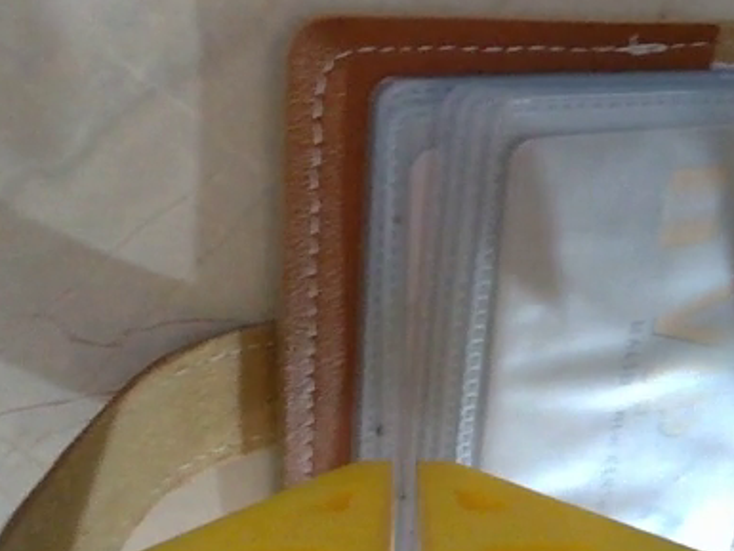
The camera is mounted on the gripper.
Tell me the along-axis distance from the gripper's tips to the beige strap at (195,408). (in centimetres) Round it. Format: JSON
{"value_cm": 1}
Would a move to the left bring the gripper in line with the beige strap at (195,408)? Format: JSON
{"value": true}
